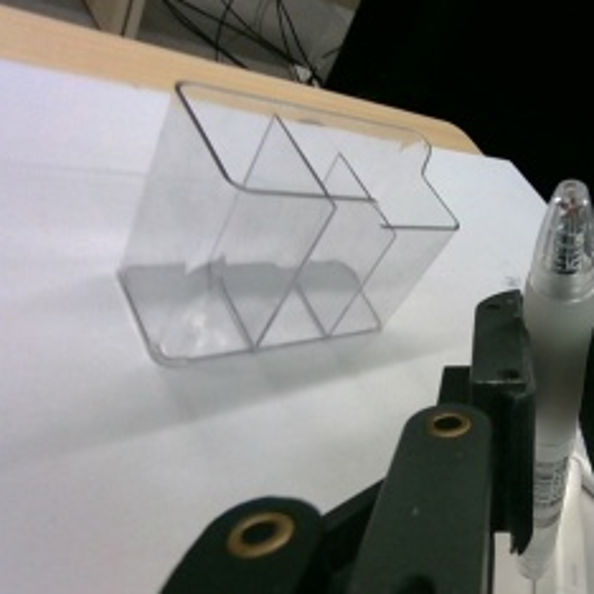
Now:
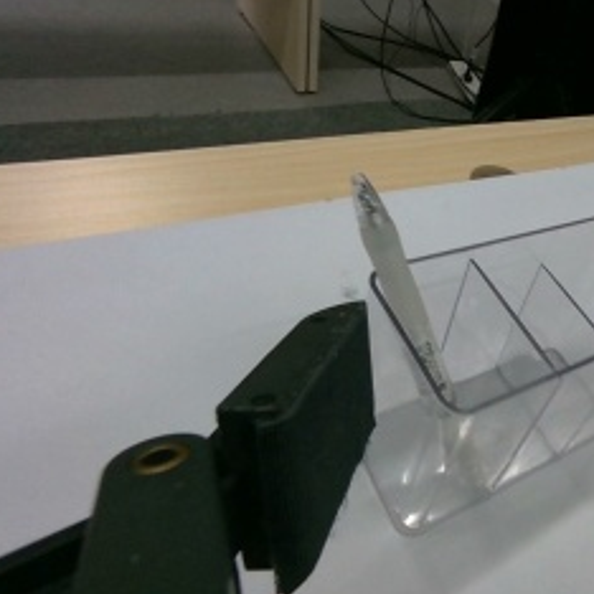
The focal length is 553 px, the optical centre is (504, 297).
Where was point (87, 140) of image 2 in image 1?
out of view
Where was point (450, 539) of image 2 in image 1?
[207, 376]
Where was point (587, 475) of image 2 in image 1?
[351, 358]
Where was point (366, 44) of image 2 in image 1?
[202, 21]
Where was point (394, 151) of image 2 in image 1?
[216, 78]
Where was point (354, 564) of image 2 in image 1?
[98, 375]
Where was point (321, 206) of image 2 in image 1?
[125, 90]
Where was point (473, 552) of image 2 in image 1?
[228, 390]
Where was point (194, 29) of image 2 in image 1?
out of view
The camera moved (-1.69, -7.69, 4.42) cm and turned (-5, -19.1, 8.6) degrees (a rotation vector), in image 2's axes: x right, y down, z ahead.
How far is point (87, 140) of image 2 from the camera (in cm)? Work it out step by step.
Same point in image 1: out of view, so can't triangulate
Estimated depth ≈ 129.6 cm
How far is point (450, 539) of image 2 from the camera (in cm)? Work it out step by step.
Same point in image 1: (207, 376)
Lens distortion: small
Without the rotation = (207, 376) rotated by (5, 19.1, -8.6) degrees = (426, 347)
Shift in y = 347 − 539 = -192 px
Pixels from centre = 347 − 297 = 50 px
Depth = (focal length × move down − pixels from centre × move ahead) / shift = (553 × (-7.69) − 50 × 4.42) / (-192) = (-4252.57 − 221) / (-192) = -4473.57 / (-192) = 23.3 cm
